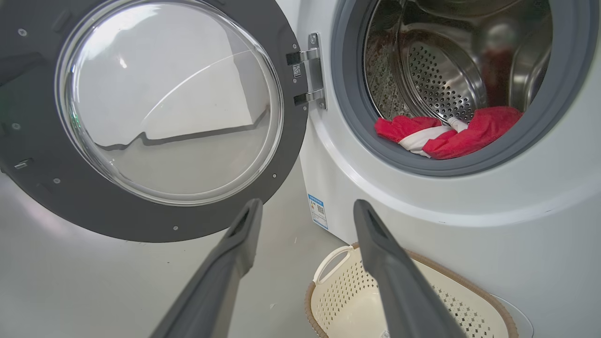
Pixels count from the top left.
Camera-wise, point (481, 324) or point (438, 69), which is closer?
I'd say point (481, 324).
From point (364, 68), how far is point (449, 218)? Round it.
My estimate is 33cm.
closer one? point (507, 59) / point (449, 218)
Should be point (449, 218).
What depth would a depth sensor at the camera report for point (471, 32)? Round it.
The camera is 52cm from point (471, 32).
closer to camera: point (364, 68) or point (522, 289)?
Going with point (522, 289).
What is the direct line distance between point (481, 324) and point (507, 59)? Round it.
roughly 55cm
Measure how far point (522, 289) and point (471, 32) are from each other. Round it.
Best guess: 55cm.
